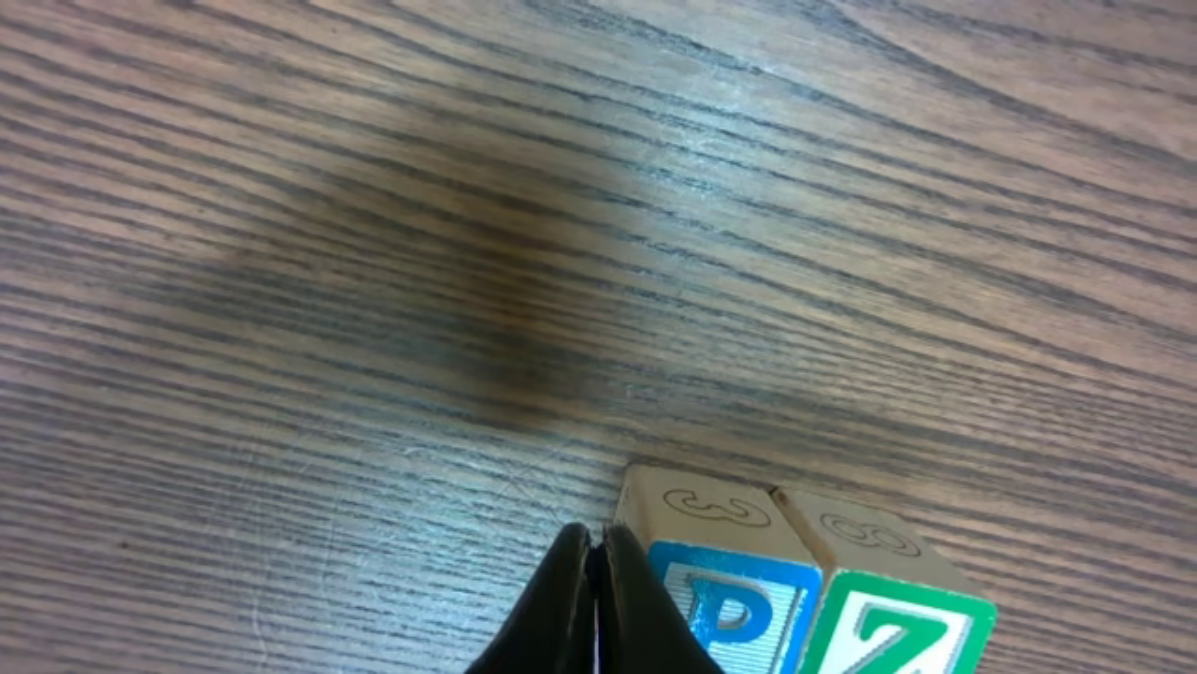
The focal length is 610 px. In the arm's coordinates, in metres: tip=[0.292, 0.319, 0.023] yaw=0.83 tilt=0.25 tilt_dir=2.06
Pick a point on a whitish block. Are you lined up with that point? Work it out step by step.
Whitish block: pixel (730, 555)
Going straight down, the gripper lands at: (580, 477)
Error right in the image: about 0.022 m
Error up in the image: about 0.001 m
Image right, in the arm's axes = (cos(yaw), sin(yaw)) = (cos(0.83), sin(0.83)) = (0.675, 0.738)
Image up, in the arm's axes = (-sin(yaw), cos(yaw)) = (-0.738, 0.675)
Move = error right * image right + error up * image up = 0.022 * (0.675, 0.738) + 0.001 * (-0.738, 0.675) = (0.014, 0.017) m
Goal = tip + move = (0.292, 0.319) + (0.014, 0.017) = (0.306, 0.336) m
Distance to move = sqrt(0.014^2 + 0.017^2) = 0.022 m
Lined up (within 0.02 m)? 0.022 >= 0.02, so no
